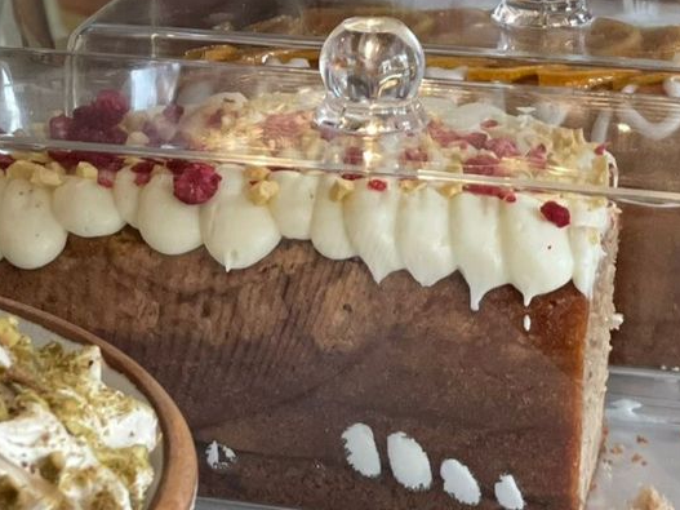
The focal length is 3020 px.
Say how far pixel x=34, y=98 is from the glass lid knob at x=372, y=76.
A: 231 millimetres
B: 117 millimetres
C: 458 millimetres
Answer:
B
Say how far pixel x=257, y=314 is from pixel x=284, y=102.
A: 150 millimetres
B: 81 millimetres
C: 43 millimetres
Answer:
B
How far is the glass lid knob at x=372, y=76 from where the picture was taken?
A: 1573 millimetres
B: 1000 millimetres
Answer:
B
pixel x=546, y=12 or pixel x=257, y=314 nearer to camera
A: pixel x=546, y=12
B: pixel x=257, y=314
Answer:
B
